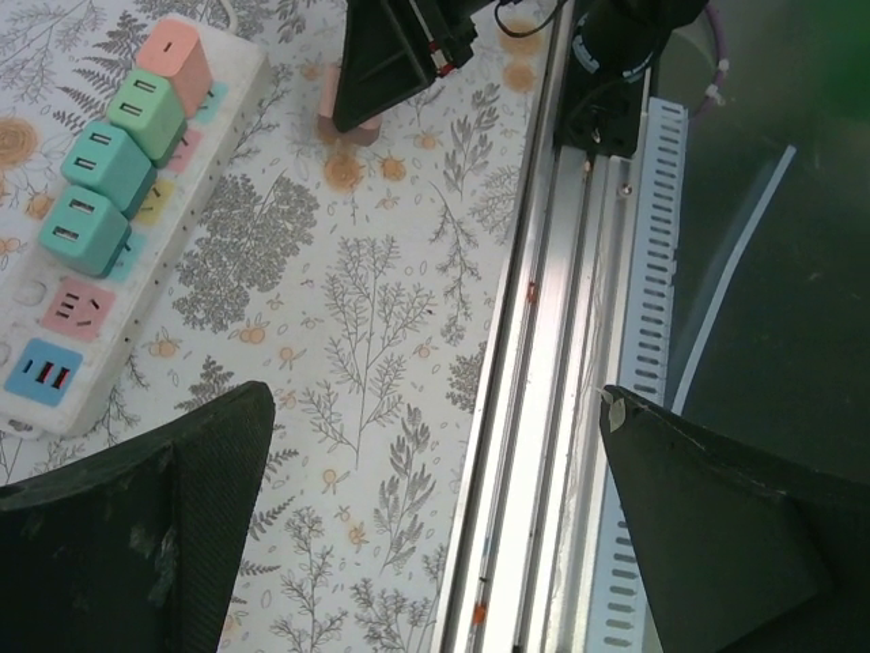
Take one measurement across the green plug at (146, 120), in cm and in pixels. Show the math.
Actual size ~ 3.9 cm
Edge pixels: (130, 137), (173, 93)
Size in pixels = sqrt((173 - 130)**2 + (137 - 93)**2) = 62 px
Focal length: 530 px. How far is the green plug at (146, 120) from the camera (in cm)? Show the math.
Distance from the camera = focal length * actual size / size in pixels = 530 * 3.9 / 62 = 33.3 cm
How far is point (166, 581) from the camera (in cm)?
9.3
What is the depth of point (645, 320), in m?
0.416
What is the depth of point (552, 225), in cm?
42.5
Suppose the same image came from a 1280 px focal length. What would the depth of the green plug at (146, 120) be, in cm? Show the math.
Distance from the camera = focal length * actual size / size in pixels = 1280 * 3.9 / 62 = 80.5 cm
